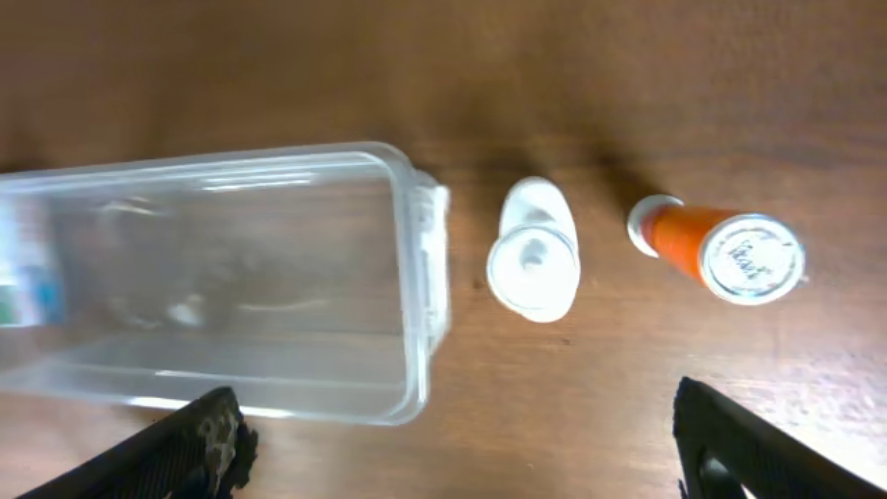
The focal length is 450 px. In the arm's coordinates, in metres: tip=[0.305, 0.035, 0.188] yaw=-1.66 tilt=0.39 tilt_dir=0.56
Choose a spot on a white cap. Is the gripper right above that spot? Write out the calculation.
White cap: pixel (721, 252)
Going straight down, the gripper lands at: (515, 265)
Error right in the picture ≈ 0.071 m
Error up in the picture ≈ 0.029 m
Picture right, in the arm's axes = (cos(yaw), sin(yaw)) = (cos(-1.66), sin(-1.66)) = (-0.089, -0.996)
Picture up, in the arm's axes = (-sin(yaw), cos(yaw)) = (0.996, -0.089)
Move = error right * picture right + error up * picture up = 0.071 * (-0.089, -0.996) + 0.029 * (0.996, -0.089) = (0.023, -0.073) m
New position = tip + move = (0.305, 0.035) + (0.023, -0.073) = (0.328, -0.038) m
Distance to move = sqrt(0.023^2 + (-0.073)^2) = 0.077 m
Lined up (within 0.02 m)? 0.077 >= 0.02, so no
